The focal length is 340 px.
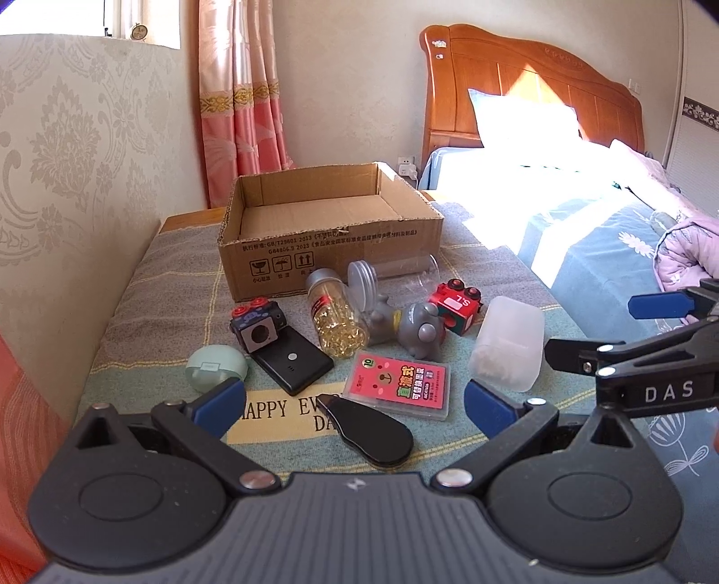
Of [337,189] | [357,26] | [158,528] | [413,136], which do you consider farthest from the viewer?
[413,136]

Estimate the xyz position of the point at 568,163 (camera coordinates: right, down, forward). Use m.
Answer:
(1.067, -0.702, 1.328)

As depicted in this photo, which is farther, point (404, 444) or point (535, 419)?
point (404, 444)

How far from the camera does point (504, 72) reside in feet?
4.029

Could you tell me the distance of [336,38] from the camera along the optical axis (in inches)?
44.69

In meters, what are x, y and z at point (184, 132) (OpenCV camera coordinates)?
(-0.438, -0.435, 0.693)

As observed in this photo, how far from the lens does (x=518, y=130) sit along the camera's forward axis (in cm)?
127.2

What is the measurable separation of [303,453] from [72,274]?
0.995ft

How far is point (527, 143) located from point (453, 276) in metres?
1.305

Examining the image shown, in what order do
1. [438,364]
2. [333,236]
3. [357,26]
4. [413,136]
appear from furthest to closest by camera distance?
[413,136] > [357,26] > [333,236] > [438,364]

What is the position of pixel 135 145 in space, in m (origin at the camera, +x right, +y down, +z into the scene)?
(-0.365, -0.260, 0.419)

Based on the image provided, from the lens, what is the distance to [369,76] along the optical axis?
4.200 feet

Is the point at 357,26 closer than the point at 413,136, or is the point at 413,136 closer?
the point at 357,26

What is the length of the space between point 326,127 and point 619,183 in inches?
59.03

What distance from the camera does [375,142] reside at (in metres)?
1.496

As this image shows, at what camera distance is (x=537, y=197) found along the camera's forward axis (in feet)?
3.163

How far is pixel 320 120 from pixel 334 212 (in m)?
1.096

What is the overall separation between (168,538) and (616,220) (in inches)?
51.04

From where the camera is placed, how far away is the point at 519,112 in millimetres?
1266

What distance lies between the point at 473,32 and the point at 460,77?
0.287 m

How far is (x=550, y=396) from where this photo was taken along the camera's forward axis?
0.270m

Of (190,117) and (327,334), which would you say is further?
(190,117)

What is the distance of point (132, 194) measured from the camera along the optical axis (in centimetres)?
42.7
